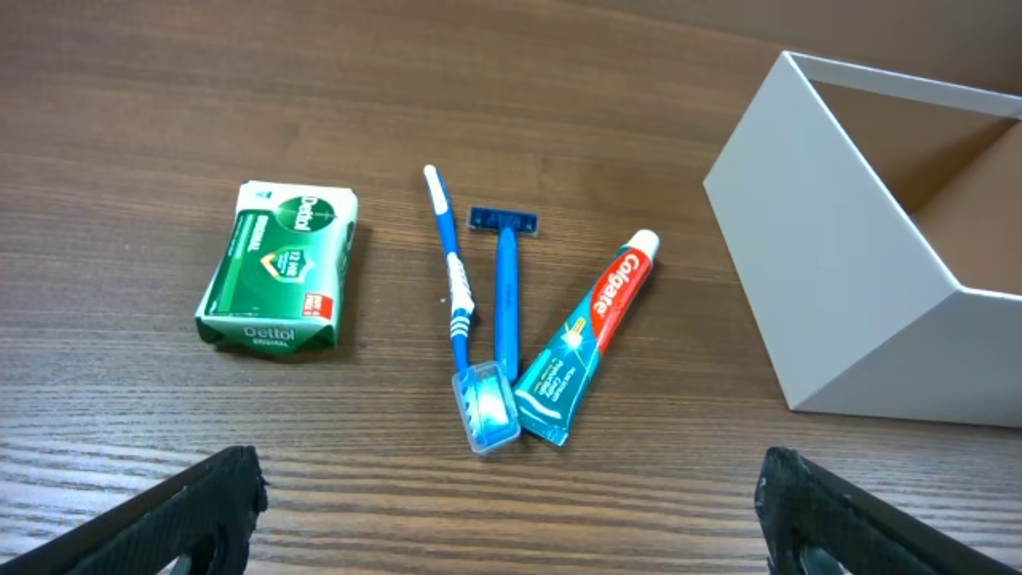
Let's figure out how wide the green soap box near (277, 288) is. Approximately 5.2 cm.
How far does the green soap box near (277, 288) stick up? Its top is 2.9 cm up.
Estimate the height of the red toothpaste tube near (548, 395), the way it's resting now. I'd say 2.1 cm.
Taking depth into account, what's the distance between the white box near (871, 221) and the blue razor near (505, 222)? About 17.9 cm, straight-line.
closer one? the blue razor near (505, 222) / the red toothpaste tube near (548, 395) The red toothpaste tube, by the look of it.
